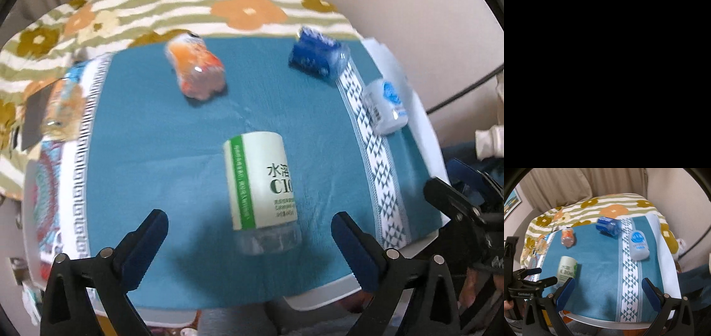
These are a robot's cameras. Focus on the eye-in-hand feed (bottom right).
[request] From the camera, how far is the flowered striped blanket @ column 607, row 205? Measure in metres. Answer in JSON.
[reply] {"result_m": 0.775}
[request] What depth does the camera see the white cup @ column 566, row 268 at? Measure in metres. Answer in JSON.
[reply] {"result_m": 0.211}
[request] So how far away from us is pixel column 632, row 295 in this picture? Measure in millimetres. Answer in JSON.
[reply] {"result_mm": 195}
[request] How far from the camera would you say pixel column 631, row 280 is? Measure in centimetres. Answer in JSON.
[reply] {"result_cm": 21.7}
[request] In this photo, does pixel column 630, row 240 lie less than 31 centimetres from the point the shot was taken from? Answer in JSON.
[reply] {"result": true}
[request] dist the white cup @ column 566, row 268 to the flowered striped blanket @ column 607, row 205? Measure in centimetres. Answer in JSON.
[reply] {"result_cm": 83.9}
